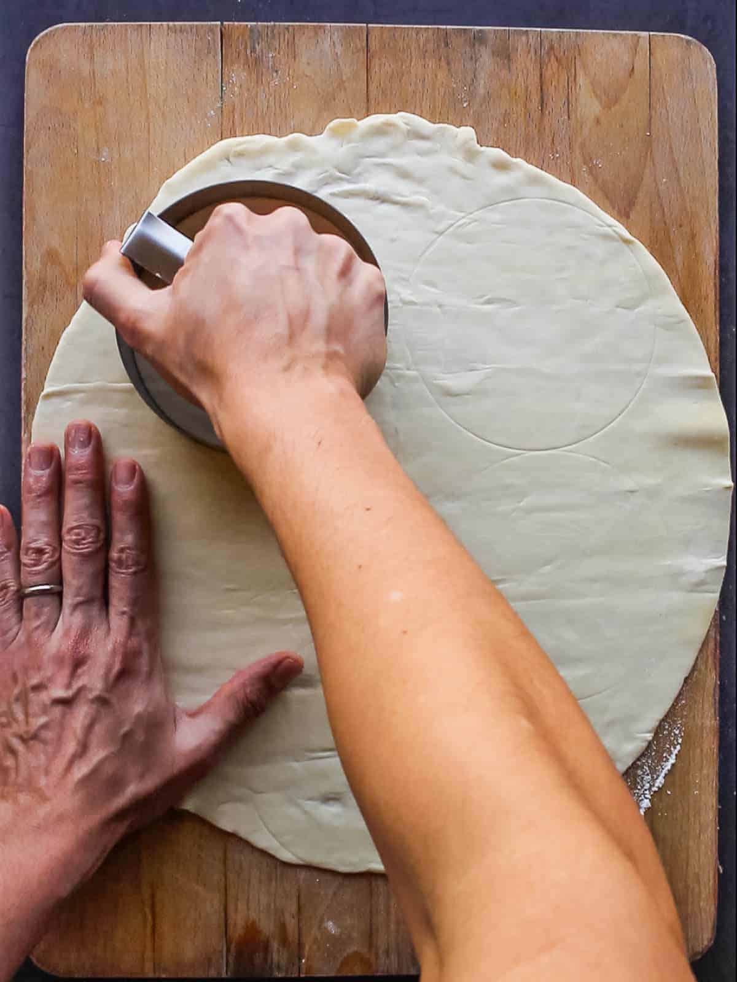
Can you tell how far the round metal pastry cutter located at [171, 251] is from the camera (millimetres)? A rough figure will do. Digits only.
579

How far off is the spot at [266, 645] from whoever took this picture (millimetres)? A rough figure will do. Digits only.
645

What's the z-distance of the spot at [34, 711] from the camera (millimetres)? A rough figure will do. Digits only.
635

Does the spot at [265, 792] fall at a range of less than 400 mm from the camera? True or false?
False

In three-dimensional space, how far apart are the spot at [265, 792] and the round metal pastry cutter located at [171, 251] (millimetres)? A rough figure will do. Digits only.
255

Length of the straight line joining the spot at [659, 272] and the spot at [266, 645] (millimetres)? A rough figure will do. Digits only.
263

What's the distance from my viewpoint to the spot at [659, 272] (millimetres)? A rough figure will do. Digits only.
665

